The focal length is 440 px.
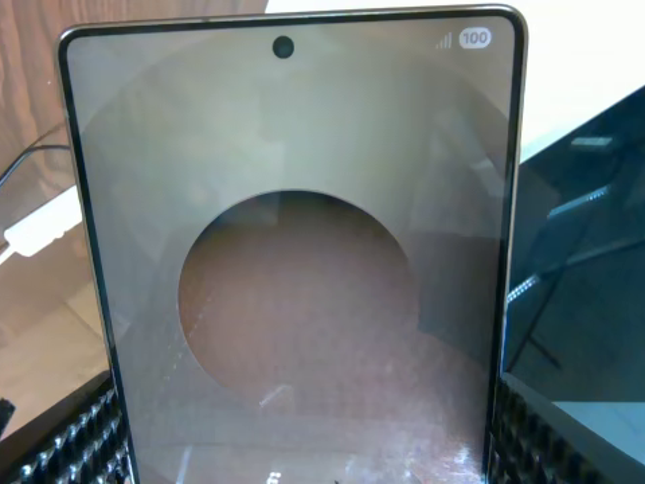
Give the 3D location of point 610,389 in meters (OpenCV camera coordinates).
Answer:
(1.473, 0.752, 2.232)

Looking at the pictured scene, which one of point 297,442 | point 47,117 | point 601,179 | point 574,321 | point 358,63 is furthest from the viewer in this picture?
point 574,321

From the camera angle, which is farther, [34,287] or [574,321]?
[574,321]

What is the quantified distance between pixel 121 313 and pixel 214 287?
0.02 meters

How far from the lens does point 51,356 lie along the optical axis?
2.802ft

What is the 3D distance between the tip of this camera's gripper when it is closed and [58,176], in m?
0.55

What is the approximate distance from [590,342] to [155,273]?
274.1 cm

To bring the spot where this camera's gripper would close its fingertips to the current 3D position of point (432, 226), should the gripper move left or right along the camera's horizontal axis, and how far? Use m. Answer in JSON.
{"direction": "right", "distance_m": 0.023}

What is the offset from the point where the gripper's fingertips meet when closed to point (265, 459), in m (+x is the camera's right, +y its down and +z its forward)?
(-0.010, 0.015, 0.002)

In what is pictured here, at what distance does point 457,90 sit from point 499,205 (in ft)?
0.07

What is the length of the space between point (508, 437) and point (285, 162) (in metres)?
0.07

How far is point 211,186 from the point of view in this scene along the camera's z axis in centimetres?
8.1

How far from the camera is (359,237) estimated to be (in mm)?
83

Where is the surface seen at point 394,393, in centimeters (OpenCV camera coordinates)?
(1.5, 3.1, 9.1)

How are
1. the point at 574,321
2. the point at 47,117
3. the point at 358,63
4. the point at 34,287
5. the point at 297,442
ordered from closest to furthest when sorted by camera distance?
the point at 358,63
the point at 297,442
the point at 47,117
the point at 34,287
the point at 574,321

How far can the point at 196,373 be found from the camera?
0.09 m

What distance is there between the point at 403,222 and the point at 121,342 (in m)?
0.06

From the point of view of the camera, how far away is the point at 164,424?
0.09 meters

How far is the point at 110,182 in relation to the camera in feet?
0.27

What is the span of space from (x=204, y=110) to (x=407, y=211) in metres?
0.04

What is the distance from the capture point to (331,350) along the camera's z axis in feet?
0.29

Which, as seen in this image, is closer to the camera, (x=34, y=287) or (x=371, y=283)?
(x=371, y=283)

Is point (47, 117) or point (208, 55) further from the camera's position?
point (47, 117)

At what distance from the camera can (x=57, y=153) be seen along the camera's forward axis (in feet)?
1.60

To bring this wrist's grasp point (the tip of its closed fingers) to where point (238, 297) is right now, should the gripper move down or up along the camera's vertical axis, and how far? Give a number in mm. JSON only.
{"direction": "up", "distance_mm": 23}

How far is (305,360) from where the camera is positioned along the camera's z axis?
0.09 m

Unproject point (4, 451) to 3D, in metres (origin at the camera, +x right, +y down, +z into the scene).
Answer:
(-0.047, 0.031, 0.063)
